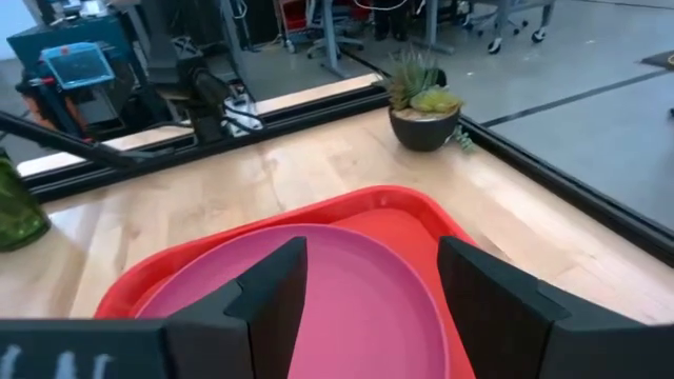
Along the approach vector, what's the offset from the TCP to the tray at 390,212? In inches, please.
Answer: 10.7 inches from the fingertips.
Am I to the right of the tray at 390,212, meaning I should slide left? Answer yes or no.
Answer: No
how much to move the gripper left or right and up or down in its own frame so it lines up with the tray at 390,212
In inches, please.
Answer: Shift 1.9 inches to the right and 4.4 inches down.
